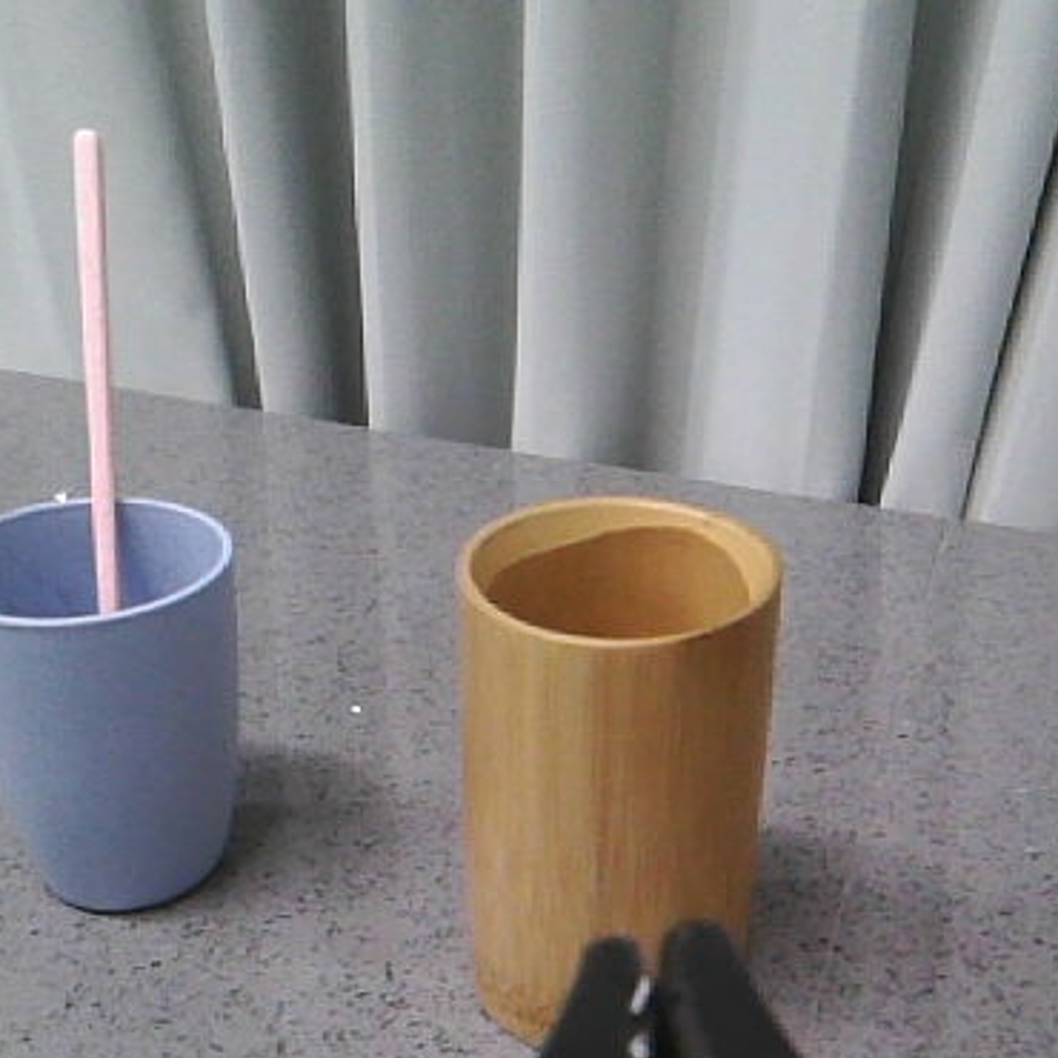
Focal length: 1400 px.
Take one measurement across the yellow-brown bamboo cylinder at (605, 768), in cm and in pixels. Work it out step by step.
Physical size ≈ 7.3 cm
Endpoints: (467, 773), (764, 764)
Size in pixels = sqrt((764 - 467)^2 + (773 - 764)^2) = 297 px
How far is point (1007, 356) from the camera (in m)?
0.666
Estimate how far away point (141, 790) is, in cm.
38.9
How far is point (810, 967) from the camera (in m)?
0.409
